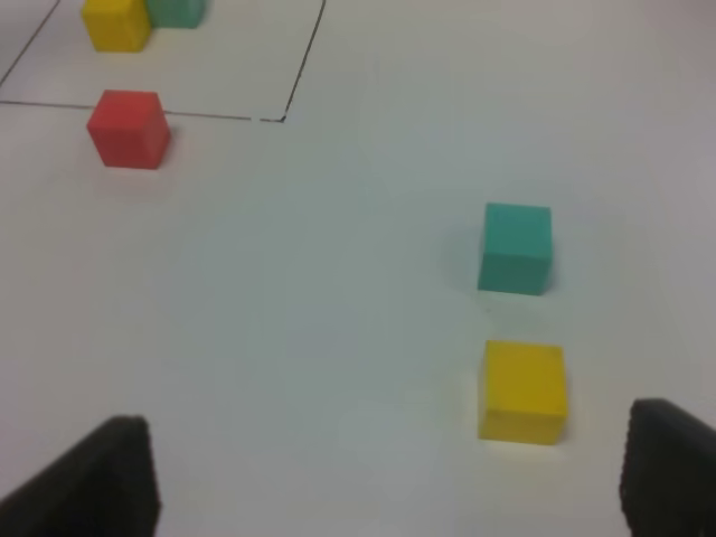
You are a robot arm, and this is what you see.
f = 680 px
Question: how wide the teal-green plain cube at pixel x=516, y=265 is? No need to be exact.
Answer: I'd put it at 4 centimetres.

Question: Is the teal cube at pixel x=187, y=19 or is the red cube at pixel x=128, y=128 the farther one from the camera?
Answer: Looks like the teal cube.

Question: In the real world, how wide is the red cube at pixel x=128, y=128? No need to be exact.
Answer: roughly 6 centimetres

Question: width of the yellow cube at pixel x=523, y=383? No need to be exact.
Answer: roughly 4 centimetres

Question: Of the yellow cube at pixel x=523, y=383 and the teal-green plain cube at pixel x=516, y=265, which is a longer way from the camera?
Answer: The teal-green plain cube lies farther out.

